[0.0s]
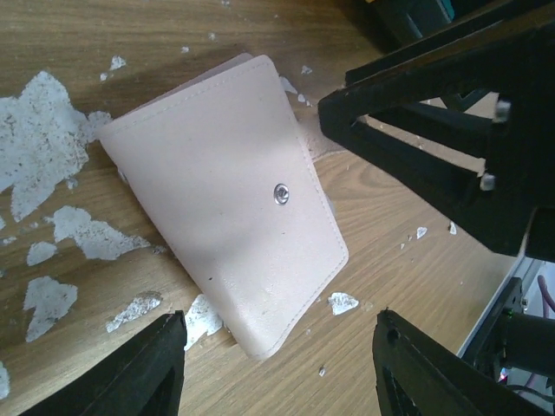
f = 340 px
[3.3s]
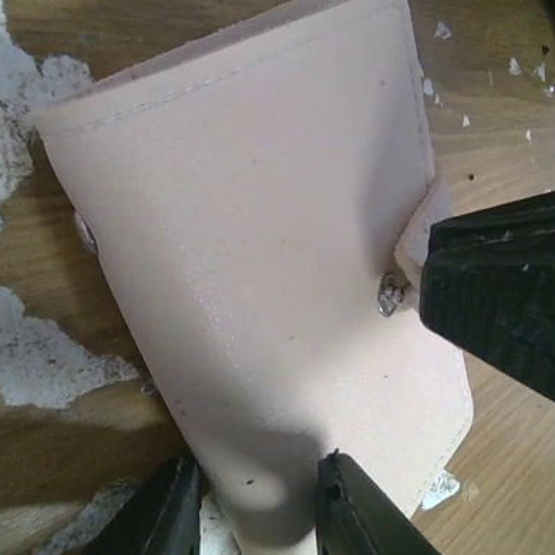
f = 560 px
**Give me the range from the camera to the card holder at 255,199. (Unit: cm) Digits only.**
7.9

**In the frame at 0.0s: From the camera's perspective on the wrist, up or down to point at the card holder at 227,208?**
up

